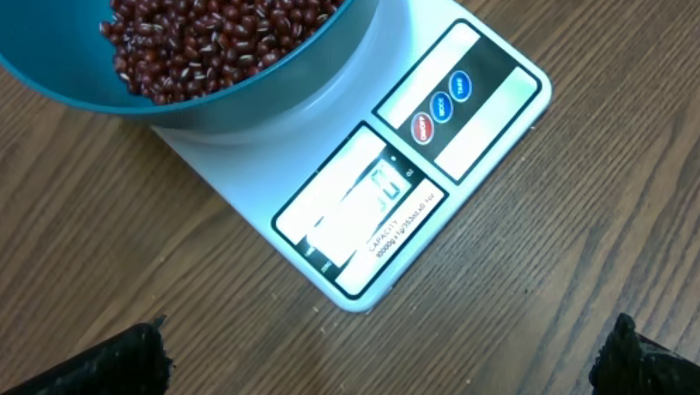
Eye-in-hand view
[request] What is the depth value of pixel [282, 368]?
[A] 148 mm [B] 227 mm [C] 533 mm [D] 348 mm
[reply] [B] 227 mm
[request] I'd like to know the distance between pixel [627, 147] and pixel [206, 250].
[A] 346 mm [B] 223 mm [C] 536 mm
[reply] [B] 223 mm
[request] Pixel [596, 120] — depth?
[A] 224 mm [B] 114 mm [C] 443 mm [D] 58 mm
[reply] [A] 224 mm
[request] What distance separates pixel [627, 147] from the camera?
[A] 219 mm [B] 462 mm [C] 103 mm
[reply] [A] 219 mm
